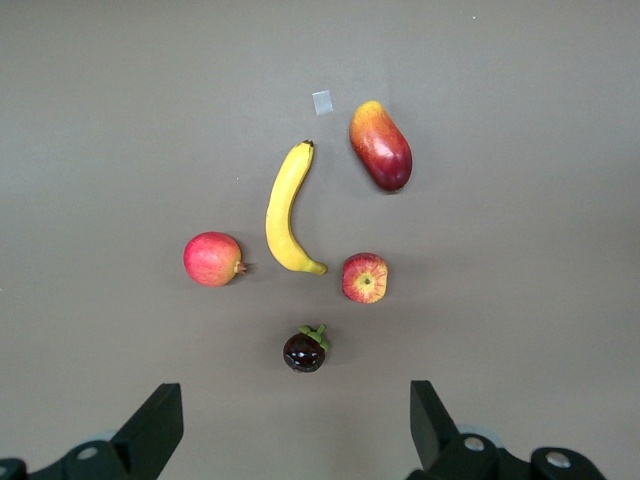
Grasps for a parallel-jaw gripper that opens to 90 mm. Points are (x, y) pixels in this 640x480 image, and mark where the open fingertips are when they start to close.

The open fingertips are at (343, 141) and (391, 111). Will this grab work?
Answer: Yes

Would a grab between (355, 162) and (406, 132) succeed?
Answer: Yes

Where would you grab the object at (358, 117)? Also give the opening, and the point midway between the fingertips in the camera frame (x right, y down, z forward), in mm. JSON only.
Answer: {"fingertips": [[354, 164], [407, 130]], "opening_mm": 84, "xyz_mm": [77, -129, 518]}

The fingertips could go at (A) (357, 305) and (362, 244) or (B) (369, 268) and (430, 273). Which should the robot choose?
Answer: A

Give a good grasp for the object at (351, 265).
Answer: [[335, 274], [391, 276]]

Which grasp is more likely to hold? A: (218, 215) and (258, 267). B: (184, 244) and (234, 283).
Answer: B

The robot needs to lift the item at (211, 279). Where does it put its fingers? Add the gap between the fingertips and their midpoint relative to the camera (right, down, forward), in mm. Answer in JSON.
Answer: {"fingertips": [[195, 231], [232, 283]], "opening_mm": 90, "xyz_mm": [-153, 19, 545]}

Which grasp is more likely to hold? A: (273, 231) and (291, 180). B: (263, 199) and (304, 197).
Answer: B

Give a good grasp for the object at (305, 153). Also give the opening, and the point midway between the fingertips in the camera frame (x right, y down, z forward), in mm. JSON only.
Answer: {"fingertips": [[262, 216], [300, 212]], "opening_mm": 56, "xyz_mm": [-60, -43, 557]}

